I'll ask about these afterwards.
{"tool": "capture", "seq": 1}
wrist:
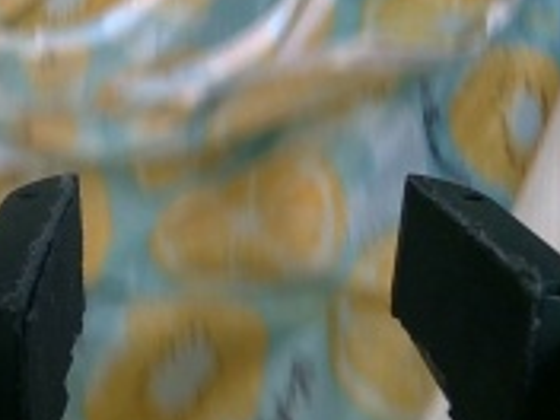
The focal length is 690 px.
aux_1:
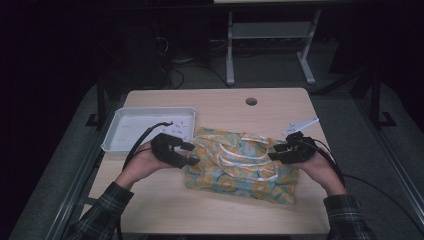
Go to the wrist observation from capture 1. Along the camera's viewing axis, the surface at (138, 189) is 8.5 inches out.
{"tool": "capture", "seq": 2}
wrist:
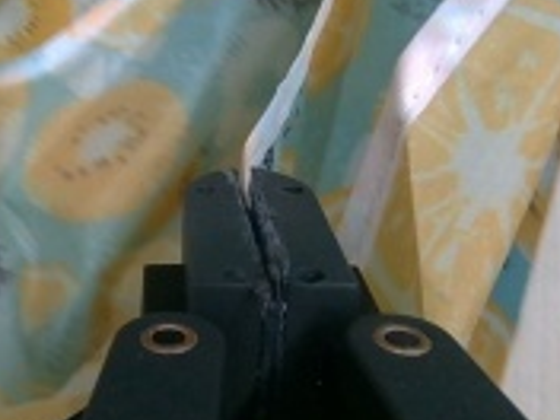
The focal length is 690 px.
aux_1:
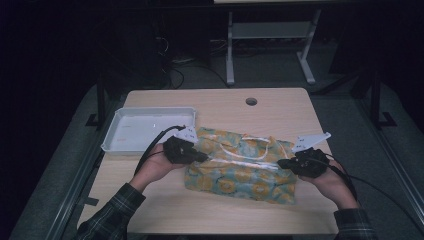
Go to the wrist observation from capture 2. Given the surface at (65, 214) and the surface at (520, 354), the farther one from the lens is the surface at (520, 354).
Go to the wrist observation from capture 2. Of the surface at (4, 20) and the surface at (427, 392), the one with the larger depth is the surface at (4, 20).
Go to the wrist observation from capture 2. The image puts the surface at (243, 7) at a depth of 8.9 inches.
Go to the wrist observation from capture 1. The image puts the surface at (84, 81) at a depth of 8.9 inches.
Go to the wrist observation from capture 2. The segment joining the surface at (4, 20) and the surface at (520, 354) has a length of 7.3 inches.
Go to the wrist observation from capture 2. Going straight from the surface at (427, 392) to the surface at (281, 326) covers 0.8 inches.
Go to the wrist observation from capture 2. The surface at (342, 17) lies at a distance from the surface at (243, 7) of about 1.3 inches.
